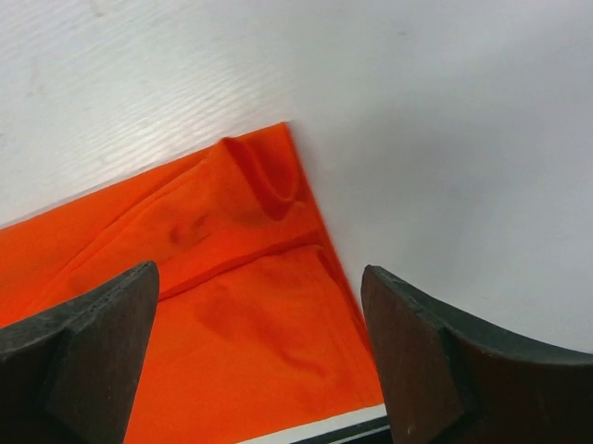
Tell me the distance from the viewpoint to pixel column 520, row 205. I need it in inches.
Approx. 10 inches.
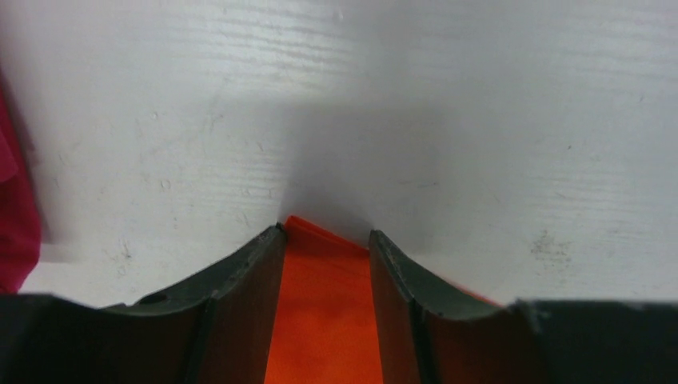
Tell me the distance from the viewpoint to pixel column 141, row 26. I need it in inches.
Approx. 5 inches.
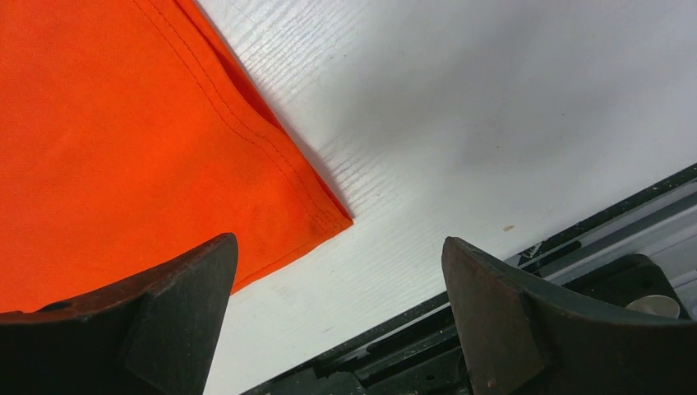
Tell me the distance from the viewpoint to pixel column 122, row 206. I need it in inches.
Approx. 8 inches.
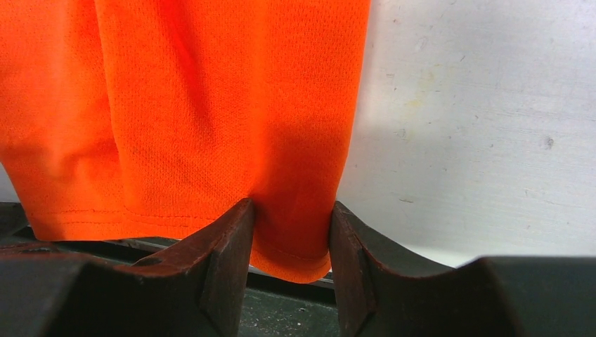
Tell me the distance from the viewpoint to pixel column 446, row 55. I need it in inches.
Approx. 4 inches.
